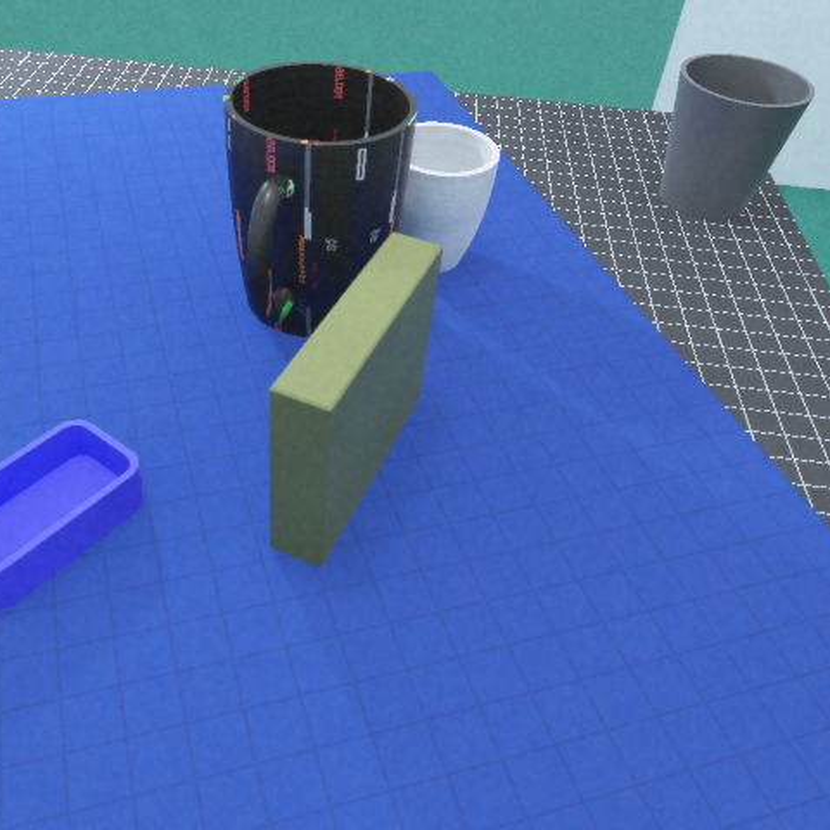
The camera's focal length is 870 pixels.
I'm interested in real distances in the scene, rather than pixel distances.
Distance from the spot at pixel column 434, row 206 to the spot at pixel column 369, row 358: 16.5 centimetres
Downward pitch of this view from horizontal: 43 deg
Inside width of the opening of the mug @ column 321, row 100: 7.7 centimetres
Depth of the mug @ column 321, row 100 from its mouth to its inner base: 9.6 centimetres
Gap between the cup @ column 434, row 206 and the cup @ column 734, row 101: 12.8 centimetres
